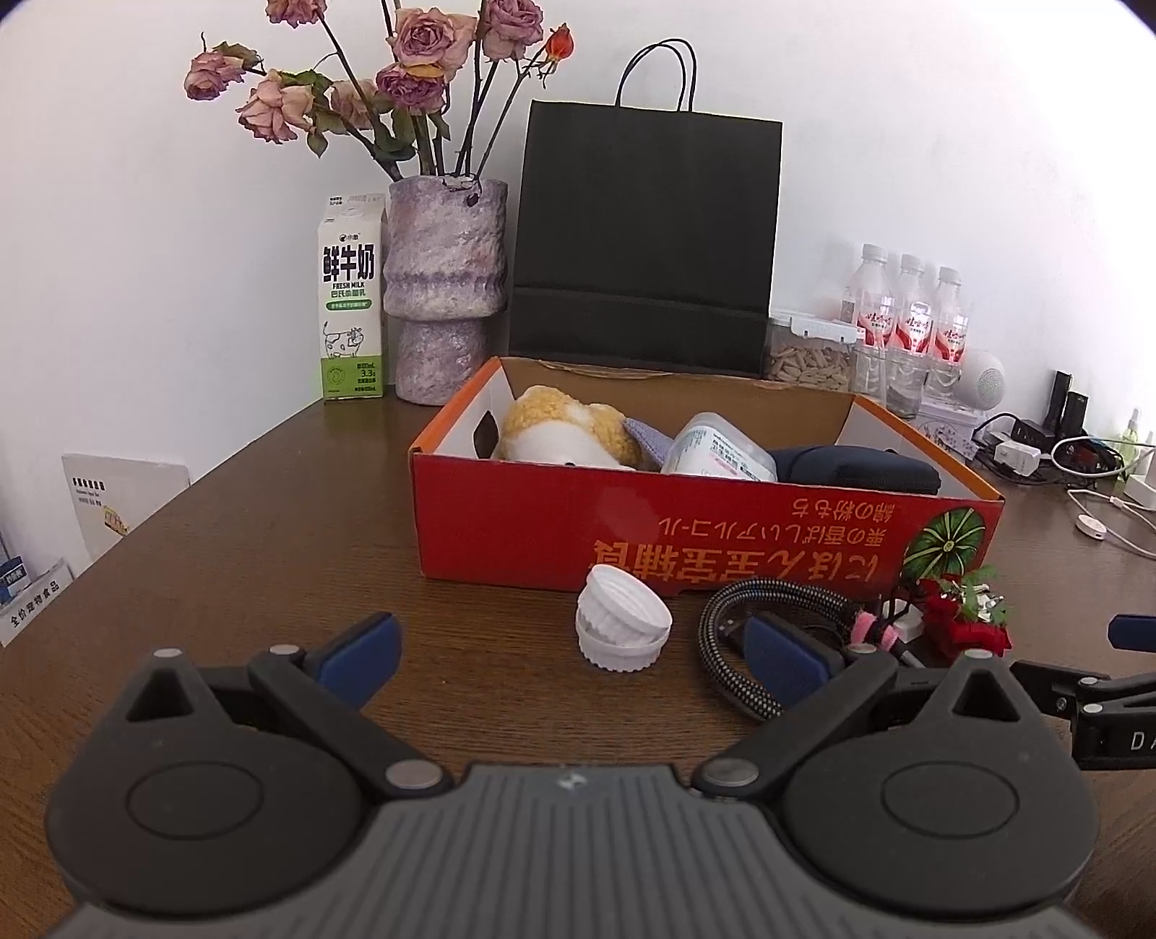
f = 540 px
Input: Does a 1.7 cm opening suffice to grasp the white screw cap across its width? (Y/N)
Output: N
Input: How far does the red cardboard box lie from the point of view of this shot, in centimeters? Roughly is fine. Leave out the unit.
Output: 25
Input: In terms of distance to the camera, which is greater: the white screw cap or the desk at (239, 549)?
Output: desk
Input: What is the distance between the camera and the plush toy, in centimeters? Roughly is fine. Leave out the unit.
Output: 32
